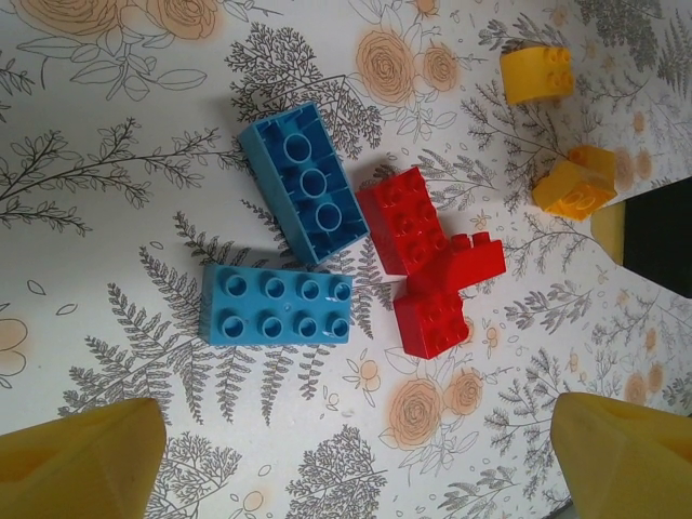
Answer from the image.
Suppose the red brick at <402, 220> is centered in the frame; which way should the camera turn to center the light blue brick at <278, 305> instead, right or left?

left

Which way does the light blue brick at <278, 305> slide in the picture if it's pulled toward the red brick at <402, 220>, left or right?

right

